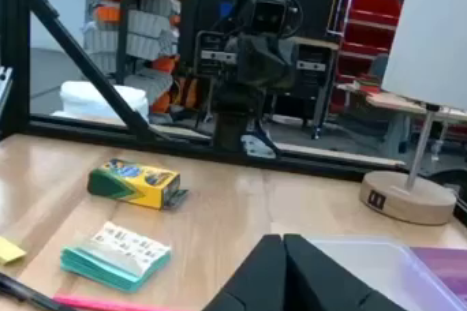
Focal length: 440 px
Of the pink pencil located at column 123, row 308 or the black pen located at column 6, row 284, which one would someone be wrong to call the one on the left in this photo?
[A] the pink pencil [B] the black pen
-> [A]
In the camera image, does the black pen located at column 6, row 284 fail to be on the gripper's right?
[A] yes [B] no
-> [A]
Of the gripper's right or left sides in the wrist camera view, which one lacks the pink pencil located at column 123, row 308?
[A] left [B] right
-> [B]
